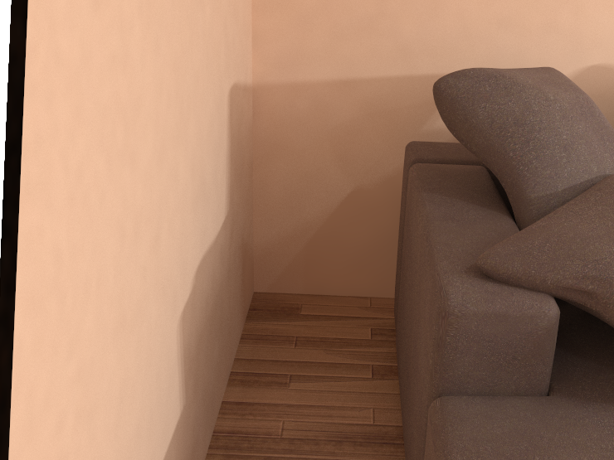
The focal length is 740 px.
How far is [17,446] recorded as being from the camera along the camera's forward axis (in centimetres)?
91

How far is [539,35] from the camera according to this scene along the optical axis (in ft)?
8.76

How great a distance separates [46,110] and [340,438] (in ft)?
5.29

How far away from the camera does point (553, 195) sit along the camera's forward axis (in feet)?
6.28

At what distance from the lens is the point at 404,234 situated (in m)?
2.44

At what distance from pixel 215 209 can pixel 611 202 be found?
1086mm

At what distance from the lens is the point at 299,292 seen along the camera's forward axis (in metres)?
3.15

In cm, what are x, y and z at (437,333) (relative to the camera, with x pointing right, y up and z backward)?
(28, -22, -155)

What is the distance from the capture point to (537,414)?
149 cm

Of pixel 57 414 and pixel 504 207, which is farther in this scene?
pixel 504 207

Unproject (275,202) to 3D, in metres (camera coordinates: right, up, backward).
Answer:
(-0.13, 0.11, -3.00)

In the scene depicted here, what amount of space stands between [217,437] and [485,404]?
1018 mm

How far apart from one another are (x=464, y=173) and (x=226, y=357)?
0.99 meters

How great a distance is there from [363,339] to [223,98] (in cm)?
112

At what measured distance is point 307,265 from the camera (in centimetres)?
310

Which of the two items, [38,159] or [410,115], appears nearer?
[38,159]

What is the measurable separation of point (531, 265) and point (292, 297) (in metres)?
1.67

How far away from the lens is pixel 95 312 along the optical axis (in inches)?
46.1

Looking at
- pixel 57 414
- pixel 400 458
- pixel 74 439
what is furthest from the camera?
pixel 400 458

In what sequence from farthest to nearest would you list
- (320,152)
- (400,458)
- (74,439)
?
1. (320,152)
2. (400,458)
3. (74,439)

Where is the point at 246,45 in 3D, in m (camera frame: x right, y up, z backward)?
(-0.22, 0.66, -2.61)

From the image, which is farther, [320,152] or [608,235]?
[320,152]

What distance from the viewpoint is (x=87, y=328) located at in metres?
1.14
